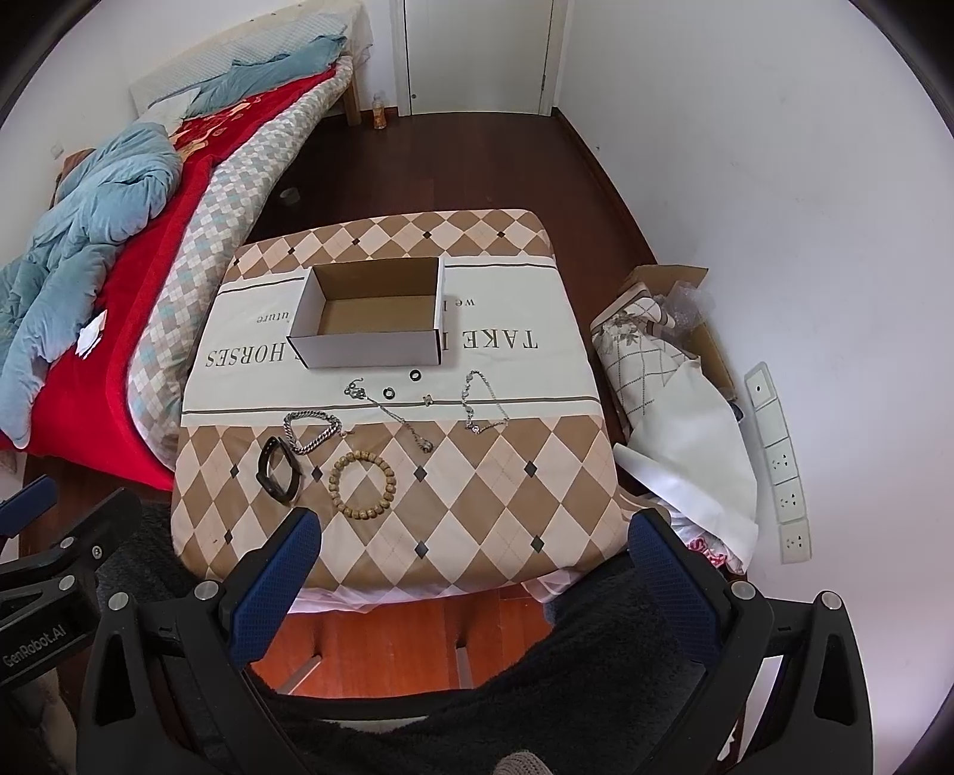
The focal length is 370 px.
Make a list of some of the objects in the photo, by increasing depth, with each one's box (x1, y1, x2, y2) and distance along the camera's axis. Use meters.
1. black bracelet: [256, 436, 302, 505], 0.353 m
2. white cardboard box: [287, 257, 444, 368], 0.482 m
3. brown cardboard box: [617, 265, 736, 400], 0.759 m
4. orange bottle: [372, 92, 387, 129], 1.597 m

